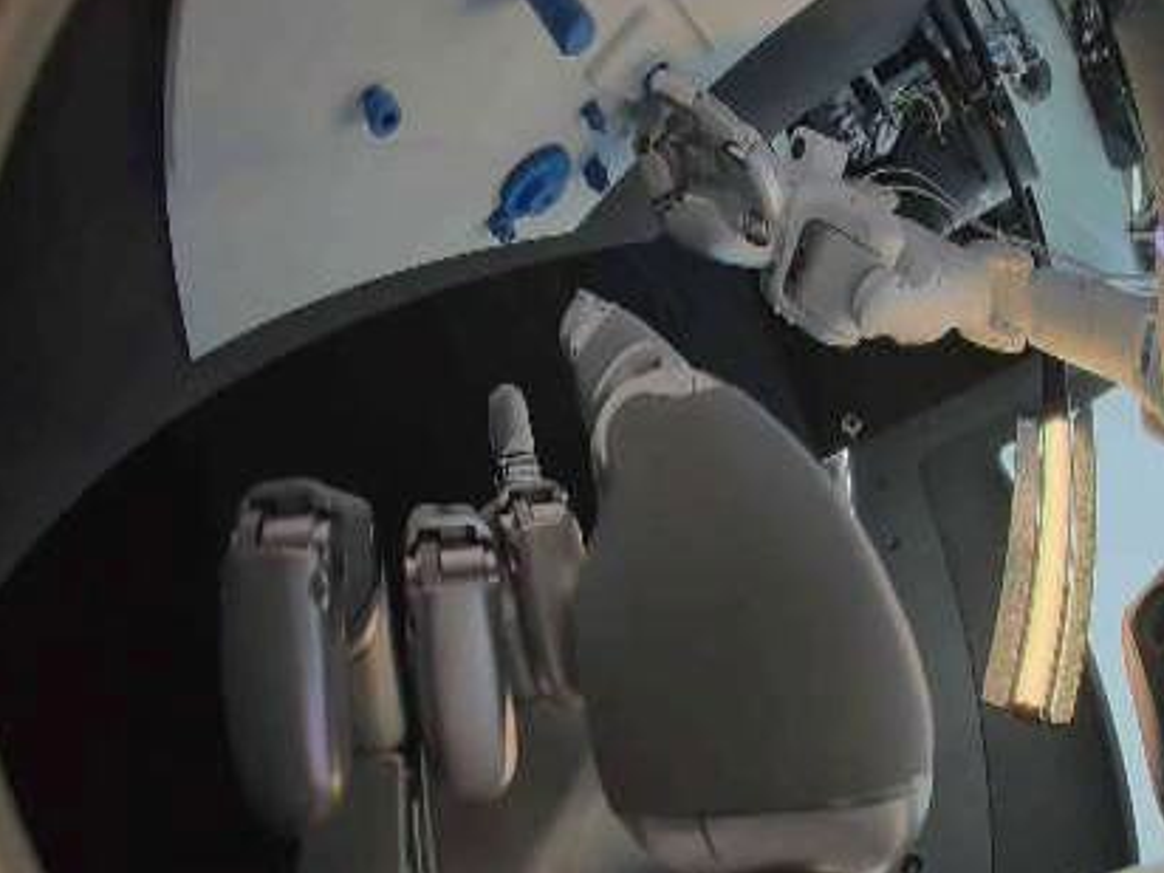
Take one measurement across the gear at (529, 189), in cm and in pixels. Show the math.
True size ≈ 8.0 cm
Opposite edges: (488, 231), (566, 153)
Size in the image = √((566 − 488)² + (231 − 153)²) = 110 px
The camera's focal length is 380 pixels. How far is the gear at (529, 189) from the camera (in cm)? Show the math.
Distance from the camera = focal length × true size ÷ size in the image = 380 × 8.0 ÷ 110 = 27.6 cm
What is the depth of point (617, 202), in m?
0.450
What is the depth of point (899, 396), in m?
2.059
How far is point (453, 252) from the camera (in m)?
0.285
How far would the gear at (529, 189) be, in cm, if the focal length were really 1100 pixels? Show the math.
Distance from the camera = focal length × true size ÷ size in the image = 1100 × 8.0 ÷ 110 = 80.0 cm
